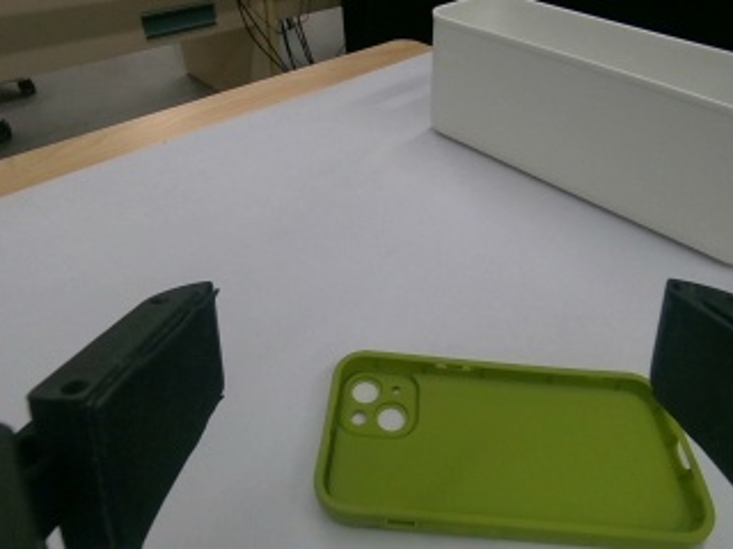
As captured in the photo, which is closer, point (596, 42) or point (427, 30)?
point (596, 42)

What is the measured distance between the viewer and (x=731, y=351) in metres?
0.075

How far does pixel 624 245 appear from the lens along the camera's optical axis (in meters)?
0.316

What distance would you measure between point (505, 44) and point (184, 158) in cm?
24.7

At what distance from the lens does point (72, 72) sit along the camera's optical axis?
1.977 metres

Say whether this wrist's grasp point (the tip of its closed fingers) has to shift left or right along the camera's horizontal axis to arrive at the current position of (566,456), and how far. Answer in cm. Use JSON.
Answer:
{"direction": "right", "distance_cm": 7.2}

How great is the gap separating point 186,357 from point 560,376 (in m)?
0.195

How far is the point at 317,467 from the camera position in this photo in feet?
0.642

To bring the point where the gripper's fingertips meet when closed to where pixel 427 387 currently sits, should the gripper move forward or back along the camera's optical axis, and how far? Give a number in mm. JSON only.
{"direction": "forward", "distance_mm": 120}

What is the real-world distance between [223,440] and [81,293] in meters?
0.128

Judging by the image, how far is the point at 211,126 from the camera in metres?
0.423

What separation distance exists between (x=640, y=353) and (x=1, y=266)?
35.7 cm

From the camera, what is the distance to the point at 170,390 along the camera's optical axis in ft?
0.252

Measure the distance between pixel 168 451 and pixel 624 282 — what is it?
283mm

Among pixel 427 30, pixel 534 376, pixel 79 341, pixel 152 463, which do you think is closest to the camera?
pixel 152 463

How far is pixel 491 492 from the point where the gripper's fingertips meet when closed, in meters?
0.122

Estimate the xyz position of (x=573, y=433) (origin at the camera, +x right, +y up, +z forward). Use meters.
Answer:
(0.092, -0.071, 0.216)

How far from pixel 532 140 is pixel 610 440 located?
21.9cm

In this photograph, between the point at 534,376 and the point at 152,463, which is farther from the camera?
the point at 534,376

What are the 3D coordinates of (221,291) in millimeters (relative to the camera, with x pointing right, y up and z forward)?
(-81, -10, 281)

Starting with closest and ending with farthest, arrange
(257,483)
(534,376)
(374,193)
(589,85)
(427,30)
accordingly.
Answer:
(257,483)
(534,376)
(589,85)
(374,193)
(427,30)

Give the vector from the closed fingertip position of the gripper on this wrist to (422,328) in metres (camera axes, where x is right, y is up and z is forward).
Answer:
(0.016, -0.021, 0.150)

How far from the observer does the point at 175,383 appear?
0.255 ft

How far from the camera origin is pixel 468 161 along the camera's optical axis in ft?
1.280

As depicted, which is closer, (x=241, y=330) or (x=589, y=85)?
(x=241, y=330)

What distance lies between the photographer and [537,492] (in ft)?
0.645

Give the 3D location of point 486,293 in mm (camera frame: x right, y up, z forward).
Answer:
(69, -11, 282)
